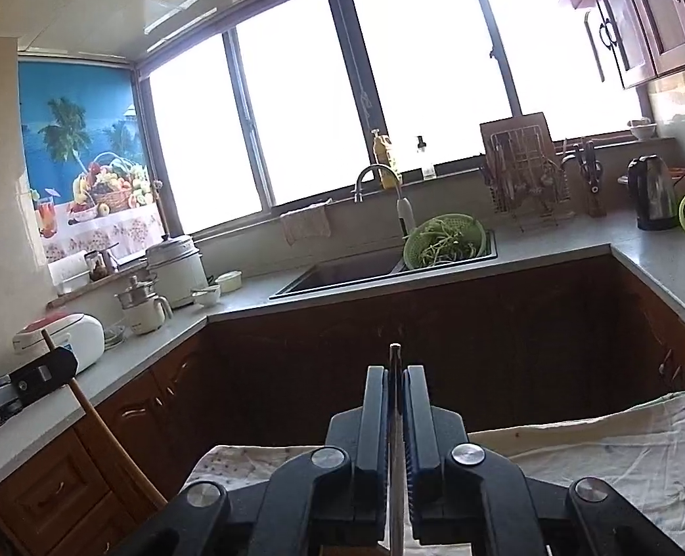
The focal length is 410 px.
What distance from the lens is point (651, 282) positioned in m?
0.681

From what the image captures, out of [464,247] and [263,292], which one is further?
[263,292]

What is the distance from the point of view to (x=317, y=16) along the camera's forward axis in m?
1.769

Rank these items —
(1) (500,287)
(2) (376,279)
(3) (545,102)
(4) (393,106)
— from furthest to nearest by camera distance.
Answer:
(4) (393,106) → (3) (545,102) → (2) (376,279) → (1) (500,287)

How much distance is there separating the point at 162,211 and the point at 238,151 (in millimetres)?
625

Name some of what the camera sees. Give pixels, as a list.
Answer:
- thin metal utensil (397, 532)

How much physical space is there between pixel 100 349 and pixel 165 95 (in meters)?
1.647

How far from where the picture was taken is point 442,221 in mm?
1463

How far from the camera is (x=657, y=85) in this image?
1210 mm

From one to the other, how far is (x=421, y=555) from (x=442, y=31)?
1.952 meters

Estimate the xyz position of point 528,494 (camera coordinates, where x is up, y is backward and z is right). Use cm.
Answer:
(-4.2, -6.3, 3.4)

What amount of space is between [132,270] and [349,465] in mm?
2051

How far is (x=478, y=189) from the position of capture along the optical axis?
1.574 m

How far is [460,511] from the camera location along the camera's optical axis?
0.215 feet

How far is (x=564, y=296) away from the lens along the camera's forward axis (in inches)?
41.92

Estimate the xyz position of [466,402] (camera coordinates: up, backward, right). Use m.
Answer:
(-0.425, -1.277, 0.412)

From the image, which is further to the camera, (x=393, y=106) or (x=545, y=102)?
(x=393, y=106)

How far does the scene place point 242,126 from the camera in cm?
204.6
